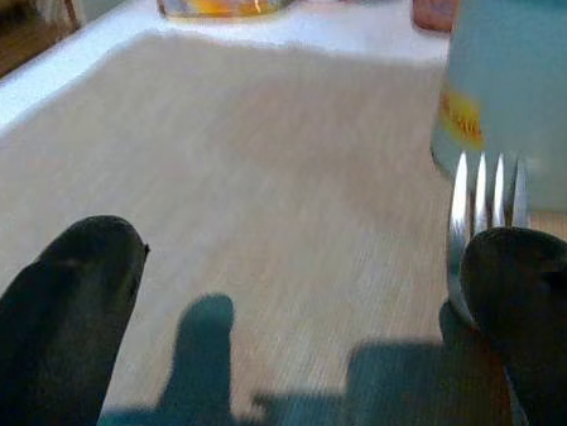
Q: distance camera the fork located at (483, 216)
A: About 15.9 cm
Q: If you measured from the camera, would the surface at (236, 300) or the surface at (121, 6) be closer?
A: The surface at (236, 300)
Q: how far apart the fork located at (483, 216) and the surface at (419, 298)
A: About 3.4 cm
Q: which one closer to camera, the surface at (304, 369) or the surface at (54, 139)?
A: The surface at (304, 369)
